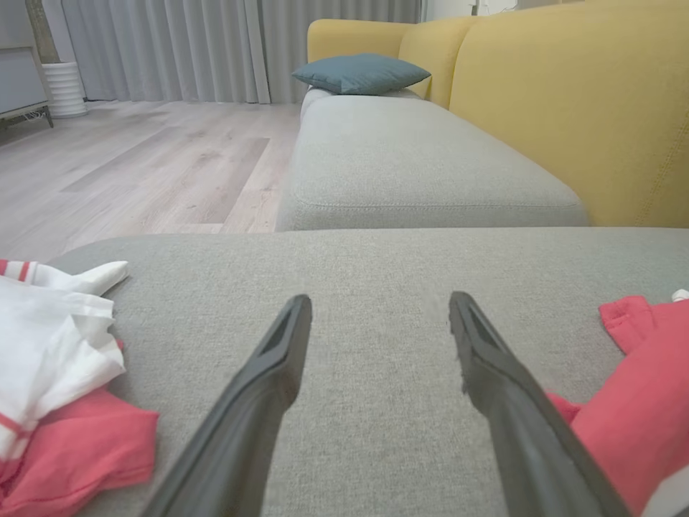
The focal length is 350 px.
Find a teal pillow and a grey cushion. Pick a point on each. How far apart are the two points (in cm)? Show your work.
Teal pillow: at (364, 74), depth ≈ 149.9 cm
Grey cushion: at (382, 444), depth ≈ 18.3 cm
Gap across the image ≈ 95.4 cm
Depth gap = 149.9 − 18.3 = 131.6 cm
Total distance = √(gap across the image² + depth gap²) = √(95.4² + 131.6²) = 162.5 cm
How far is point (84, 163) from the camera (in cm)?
166.1
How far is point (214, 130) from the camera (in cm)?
233.3
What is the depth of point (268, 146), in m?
2.077
